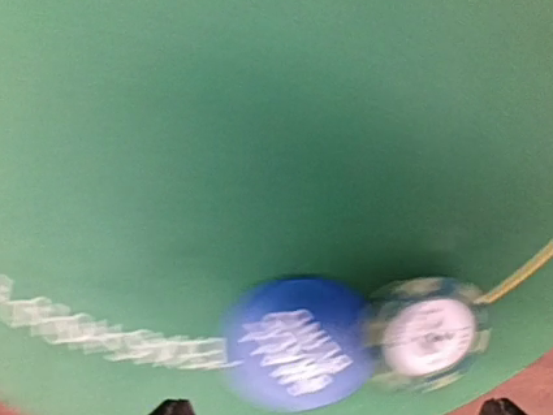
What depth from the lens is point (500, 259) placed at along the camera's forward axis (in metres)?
0.139

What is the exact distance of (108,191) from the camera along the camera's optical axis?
0.141 m

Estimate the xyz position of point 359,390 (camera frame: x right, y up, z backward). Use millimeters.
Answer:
(28, -66, -147)

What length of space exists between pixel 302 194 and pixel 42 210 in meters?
0.092

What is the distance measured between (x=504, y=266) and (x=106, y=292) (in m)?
0.140

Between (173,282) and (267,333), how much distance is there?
0.035 meters

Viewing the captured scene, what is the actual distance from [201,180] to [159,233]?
0.023 meters

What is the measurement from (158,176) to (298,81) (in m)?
0.054

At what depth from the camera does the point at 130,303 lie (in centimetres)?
14.6

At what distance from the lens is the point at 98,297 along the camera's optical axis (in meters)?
0.146

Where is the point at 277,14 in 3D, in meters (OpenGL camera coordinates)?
(-0.001, 0.061, -0.131)

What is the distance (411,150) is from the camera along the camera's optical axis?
0.445 feet

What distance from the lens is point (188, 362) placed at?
14.8 cm

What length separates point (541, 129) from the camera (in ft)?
0.436

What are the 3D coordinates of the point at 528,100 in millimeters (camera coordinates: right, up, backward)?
(86, 37, -132)

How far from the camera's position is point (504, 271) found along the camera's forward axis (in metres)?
0.140

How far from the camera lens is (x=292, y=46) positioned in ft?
0.435

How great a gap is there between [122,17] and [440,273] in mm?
137
